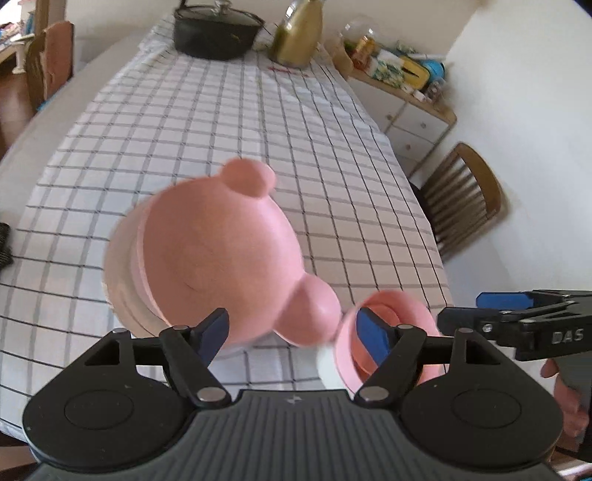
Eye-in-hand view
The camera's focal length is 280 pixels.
For this image, determine the depth of the spot at pixel (222, 270).
(a) 25 in (b) 11 in (c) 5 in (d) 54 in
(b)
For this image, determine the depth of the spot at pixel (73, 245).
(a) 5 in (b) 10 in
(b)
For this image, determine the depth of the spot at pixel (362, 139).
(a) 24 in (b) 8 in (c) 14 in
(a)
